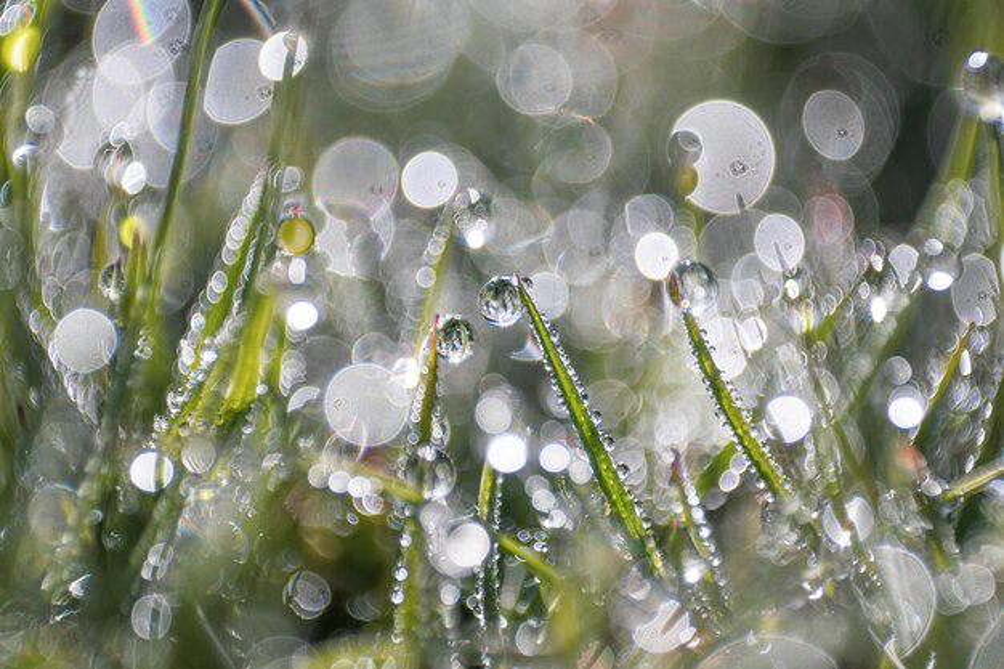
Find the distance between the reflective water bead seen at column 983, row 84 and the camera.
Its depth is about 10 cm.
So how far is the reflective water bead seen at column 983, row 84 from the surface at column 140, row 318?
Best guess: 5 cm.
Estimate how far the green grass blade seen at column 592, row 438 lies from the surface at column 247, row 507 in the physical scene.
I'd say 2 cm.
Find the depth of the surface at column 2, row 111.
9 cm.
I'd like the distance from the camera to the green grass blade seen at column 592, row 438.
The camera is 8 cm from the green grass blade seen at column 592, row 438.
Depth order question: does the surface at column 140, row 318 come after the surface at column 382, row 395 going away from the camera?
nope
